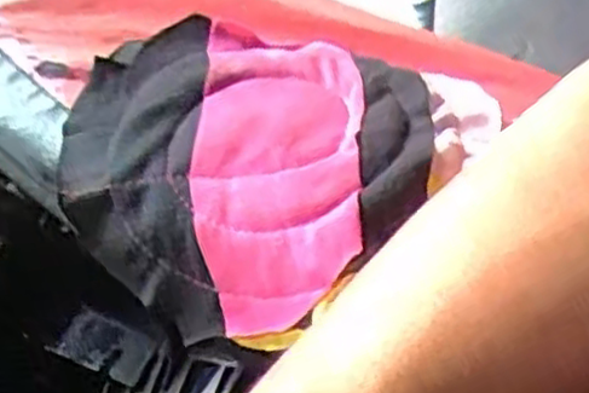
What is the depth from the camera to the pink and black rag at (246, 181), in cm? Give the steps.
Edges: (58, 179), (427, 179)
Real size parallel to the image plane ≈ 15.6 cm
Size in the image = 427 − 58 = 369 px
Focal length ≈ 870 px
Distance from the camera = focal length × real size / size in the image = 870 × 15.6 / 369 = 36.8 cm
